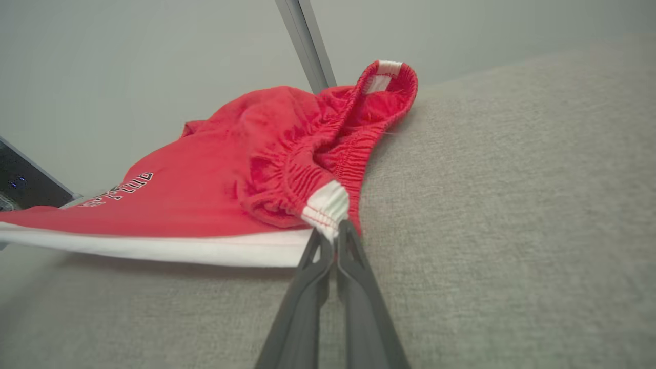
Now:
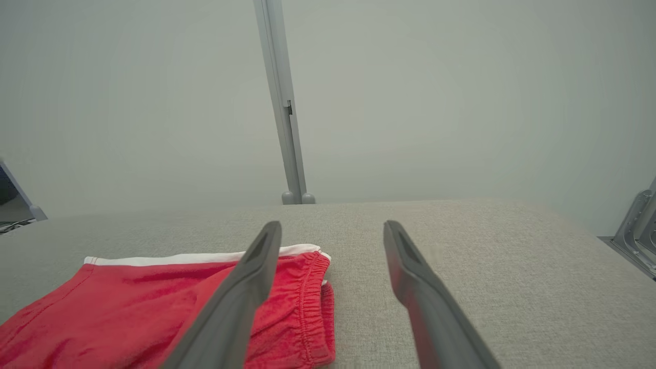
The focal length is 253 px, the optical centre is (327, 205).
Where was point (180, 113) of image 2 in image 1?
[161, 41]
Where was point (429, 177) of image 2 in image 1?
[529, 34]
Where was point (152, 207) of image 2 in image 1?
hidden
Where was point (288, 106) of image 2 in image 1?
out of view
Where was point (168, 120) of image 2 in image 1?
[152, 55]
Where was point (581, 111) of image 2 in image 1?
out of view
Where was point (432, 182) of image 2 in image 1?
[534, 41]
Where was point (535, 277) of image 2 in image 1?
out of view
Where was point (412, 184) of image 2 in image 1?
[501, 52]
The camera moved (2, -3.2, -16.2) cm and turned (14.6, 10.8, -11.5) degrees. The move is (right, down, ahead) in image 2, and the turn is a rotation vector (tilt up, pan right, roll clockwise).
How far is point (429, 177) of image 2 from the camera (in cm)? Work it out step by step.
Match in image 1: (529, 34)
Lens distortion: too large to triangulate
Depth by eye: about 70.5 cm
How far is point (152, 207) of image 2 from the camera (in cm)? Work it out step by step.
Match in image 1: hidden, so can't triangulate
Depth by eye: about 86.3 cm
